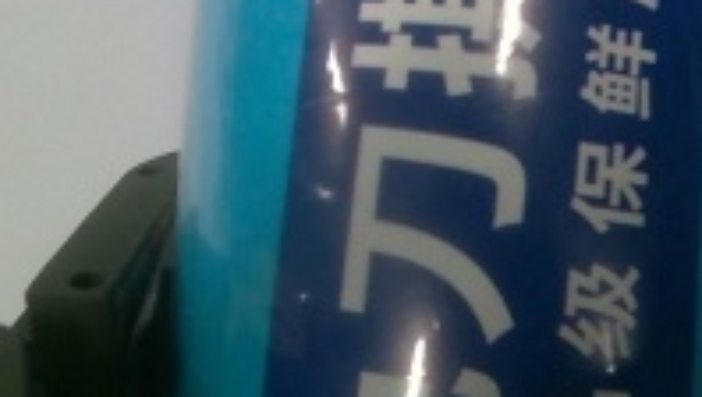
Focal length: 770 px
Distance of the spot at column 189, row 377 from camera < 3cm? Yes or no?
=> no
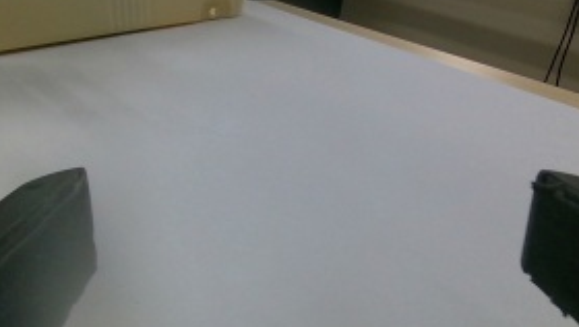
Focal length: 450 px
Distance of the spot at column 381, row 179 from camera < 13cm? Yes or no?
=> no
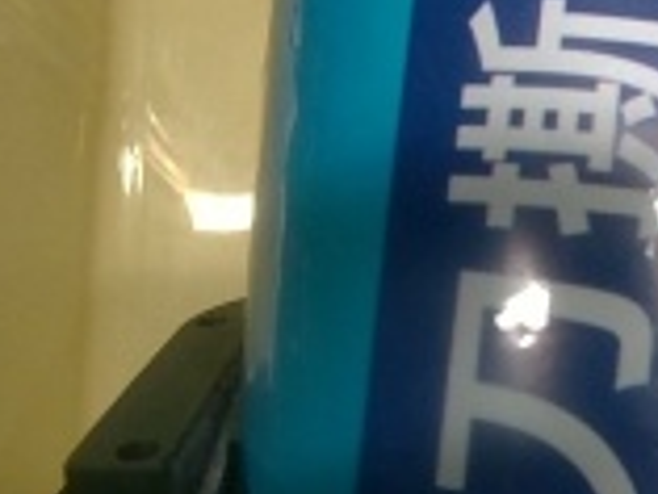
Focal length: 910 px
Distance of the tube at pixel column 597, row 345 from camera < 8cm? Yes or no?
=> yes
